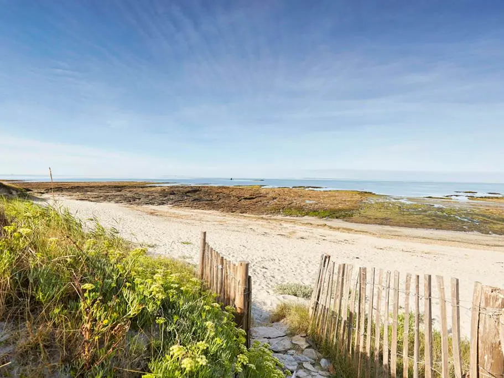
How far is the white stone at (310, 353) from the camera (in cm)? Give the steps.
Opposite edges: (302, 351), (318, 357)
Physical span ≈ 25.8 cm
Span in pixels = √((318 - 302)² + (357 - 351)²) = 17 px
Focal length ≈ 260 px
Depth = focal length × physical span / span in pixels = 260 × 25.8 / 17 = 394.6 cm
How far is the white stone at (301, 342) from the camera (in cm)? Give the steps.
Opposite edges: (292, 336), (308, 346)
Physical span ≈ 31.4 cm
Span in pixels = √((308 - 292)² + (346 - 336)²) = 19 px
Depth = focal length × physical span / span in pixels = 260 × 31.4 / 19 = 429.7 cm
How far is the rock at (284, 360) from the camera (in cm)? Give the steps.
Opposite edges: (276, 353), (293, 371)
Physical span ≈ 36.3 cm
Span in pixels = √((293 - 276)² + (371 - 353)²) = 25 px
Depth = focal length × physical span / span in pixels = 260 × 36.3 / 25 = 377.5 cm
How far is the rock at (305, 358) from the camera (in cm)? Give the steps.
Opposite edges: (294, 358), (314, 360)
Physical span ≈ 30.9 cm
Span in pixels = √((314 - 294)² + (360 - 358)²) = 20 px
Depth = focal length × physical span / span in pixels = 260 × 30.9 / 20 = 401.7 cm
